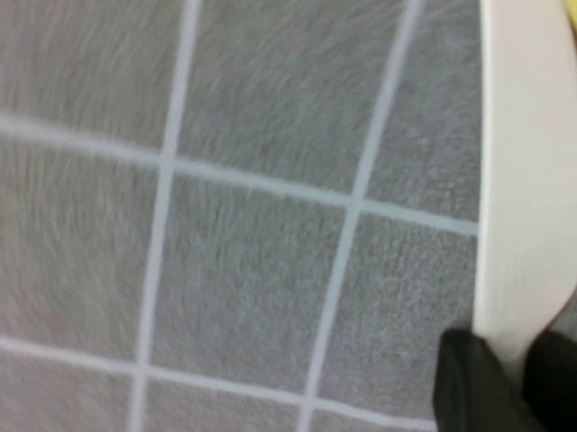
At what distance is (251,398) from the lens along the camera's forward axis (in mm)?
130

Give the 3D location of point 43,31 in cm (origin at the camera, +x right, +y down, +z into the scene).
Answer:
(-4.4, -3.6, 10.3)

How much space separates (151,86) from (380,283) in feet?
0.204

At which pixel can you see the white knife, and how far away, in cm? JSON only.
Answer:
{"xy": [523, 180], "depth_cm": 10.6}

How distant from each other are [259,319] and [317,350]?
1.5 centimetres

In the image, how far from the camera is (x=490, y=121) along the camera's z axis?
103mm

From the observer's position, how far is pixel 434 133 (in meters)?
0.105

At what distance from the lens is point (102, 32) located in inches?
4.01

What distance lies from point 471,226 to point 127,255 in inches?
2.87

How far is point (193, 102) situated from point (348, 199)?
0.120 ft

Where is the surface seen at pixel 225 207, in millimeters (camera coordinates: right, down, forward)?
(-11, -3, 113)

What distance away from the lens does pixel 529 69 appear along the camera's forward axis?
0.323ft

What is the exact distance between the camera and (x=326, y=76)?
103 mm

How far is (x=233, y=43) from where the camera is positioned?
10.1cm

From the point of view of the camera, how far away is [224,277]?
0.119m
